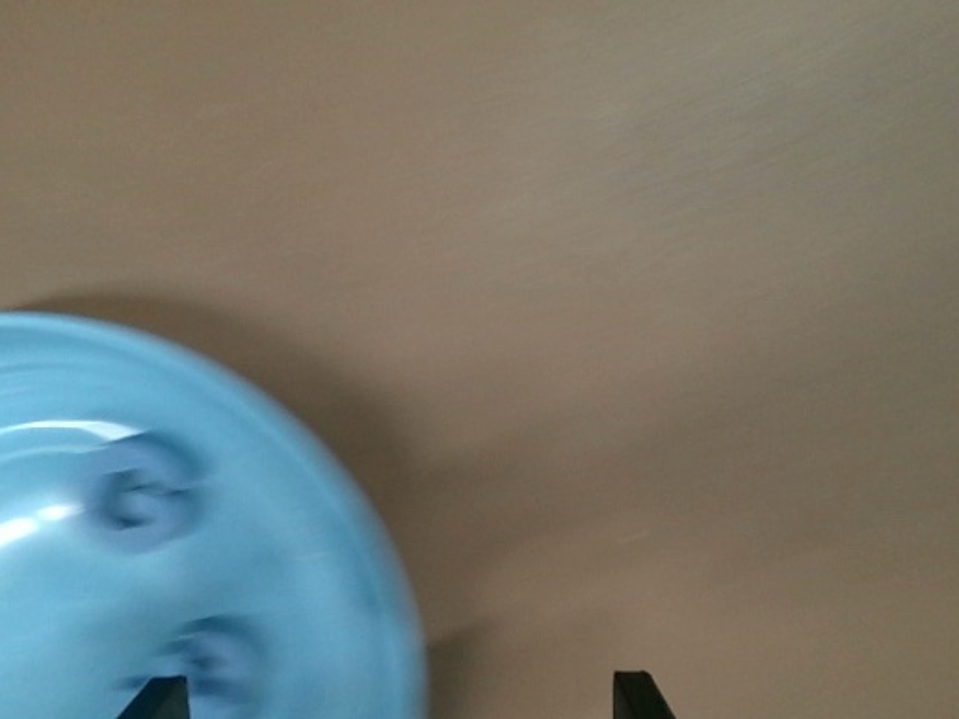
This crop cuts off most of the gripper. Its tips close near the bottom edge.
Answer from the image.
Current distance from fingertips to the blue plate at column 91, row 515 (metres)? 0.100
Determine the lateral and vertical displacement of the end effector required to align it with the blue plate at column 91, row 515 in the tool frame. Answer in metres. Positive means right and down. (-0.087, -0.030)
